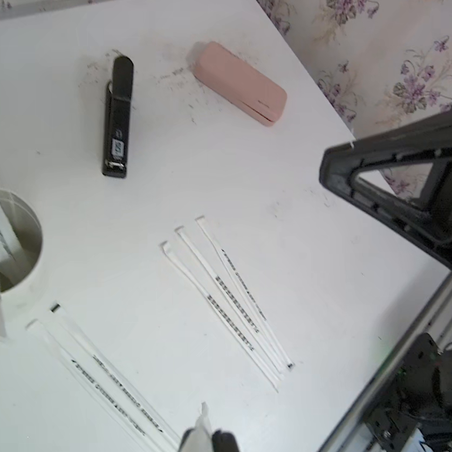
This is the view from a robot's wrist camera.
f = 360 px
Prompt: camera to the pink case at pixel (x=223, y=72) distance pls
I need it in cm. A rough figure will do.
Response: It's 60 centimeters away.

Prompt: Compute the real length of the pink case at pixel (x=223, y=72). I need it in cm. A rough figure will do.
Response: It's about 16 centimeters long.

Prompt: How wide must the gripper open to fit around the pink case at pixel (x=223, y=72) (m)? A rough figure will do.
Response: My estimate is 0.07 meters.

